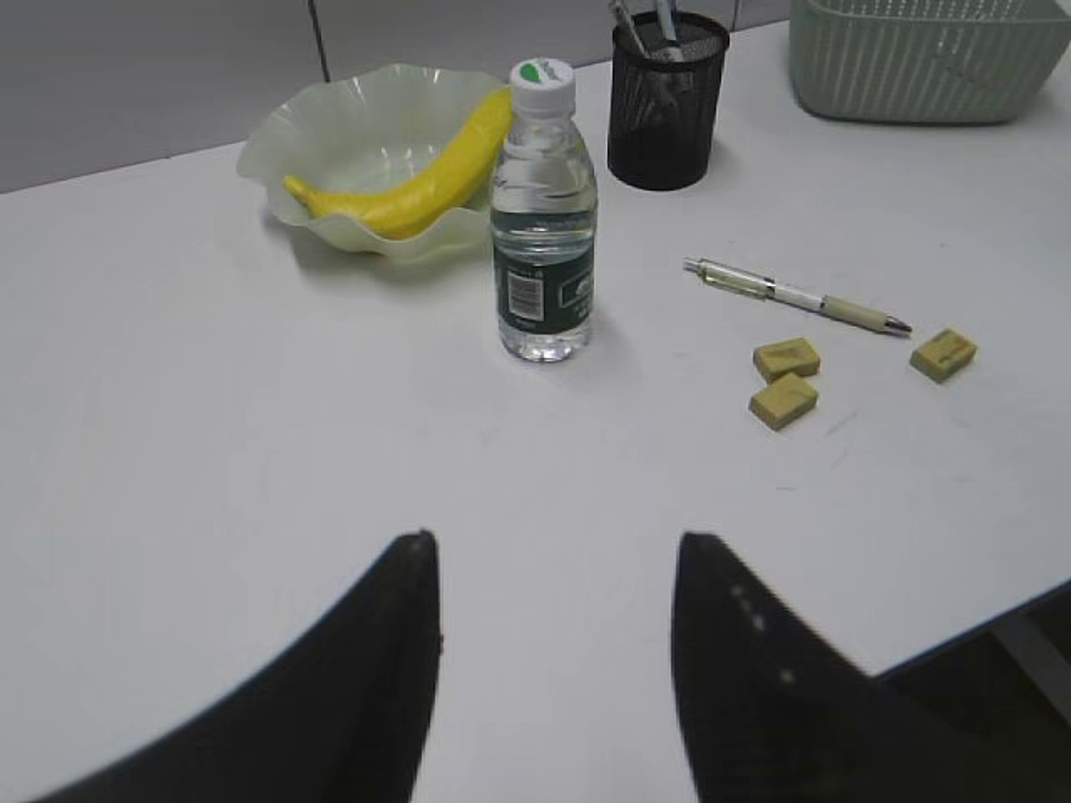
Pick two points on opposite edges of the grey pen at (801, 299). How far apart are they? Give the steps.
True span ≈ 14.5 cm
Opposite edges: (685, 265), (911, 332)
Apparent span = √((911 - 685)² + (332 - 265)²) = 236 px
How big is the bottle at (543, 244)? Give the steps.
True span ≈ 17.0 cm
Opposite edges: (543, 59), (543, 360)
Apparent span = 360 - 59 = 301 px
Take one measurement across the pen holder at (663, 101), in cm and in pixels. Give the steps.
True span ≈ 7.5 cm
Opposite edges: (611, 99), (717, 104)
Apparent span = √((717 - 611)² + (104 - 99)²) = 106 px
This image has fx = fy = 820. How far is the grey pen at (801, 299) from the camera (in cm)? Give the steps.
Distance from the camera = focal length × true span / apparent span = 820 × 14.5 / 236 = 50.4 cm
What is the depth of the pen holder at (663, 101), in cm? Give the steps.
Distance from the camera = focal length × true span / apparent span = 820 × 7.5 / 106 = 58.0 cm
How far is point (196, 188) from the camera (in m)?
0.629
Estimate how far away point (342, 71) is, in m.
0.675
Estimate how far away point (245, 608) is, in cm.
38.5
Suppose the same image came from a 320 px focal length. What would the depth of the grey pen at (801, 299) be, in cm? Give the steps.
Distance from the camera = focal length × true span / apparent span = 320 × 14.5 / 236 = 19.7 cm
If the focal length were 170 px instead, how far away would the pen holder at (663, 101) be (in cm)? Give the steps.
Distance from the camera = focal length × true span / apparent span = 170 × 7.5 / 106 = 12.0 cm
